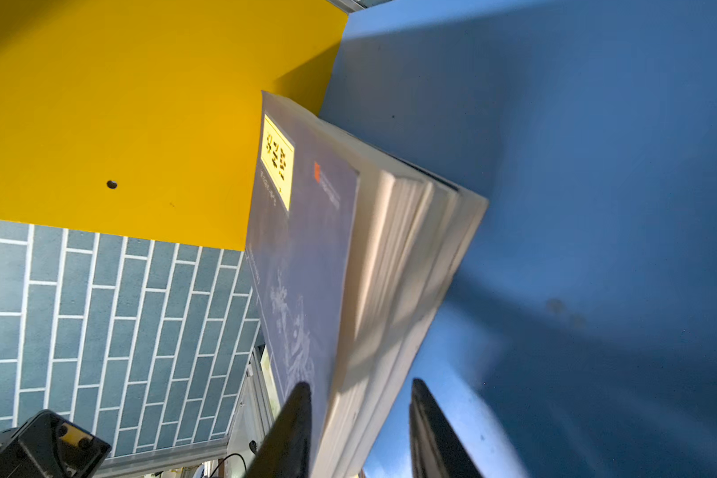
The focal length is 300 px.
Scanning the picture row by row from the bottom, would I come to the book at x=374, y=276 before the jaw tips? No.
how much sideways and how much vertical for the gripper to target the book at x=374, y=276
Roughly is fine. The in-plane displacement between the gripper axis and the book at x=374, y=276 amounts to 0.01 meters right and 0.04 meters up.
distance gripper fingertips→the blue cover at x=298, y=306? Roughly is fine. Right now, the blue cover is 0.05 meters from the gripper tips.
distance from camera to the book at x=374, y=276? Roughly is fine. In this image, the depth of the book at x=374, y=276 is roughly 0.09 meters.
